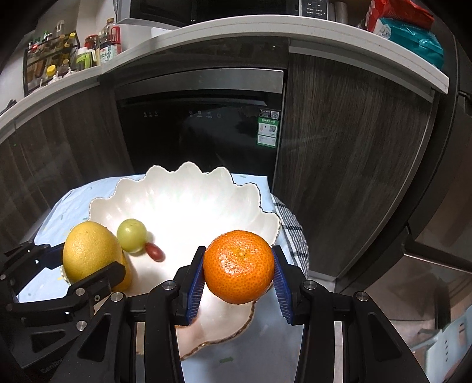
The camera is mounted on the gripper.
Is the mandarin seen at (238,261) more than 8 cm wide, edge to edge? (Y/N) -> N
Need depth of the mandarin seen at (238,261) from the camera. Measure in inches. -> Approximately 3.6 in.
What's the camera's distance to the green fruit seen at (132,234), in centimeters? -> The depth is 20.7 cm.
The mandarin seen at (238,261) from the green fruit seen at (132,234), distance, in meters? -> It's about 0.181 m.
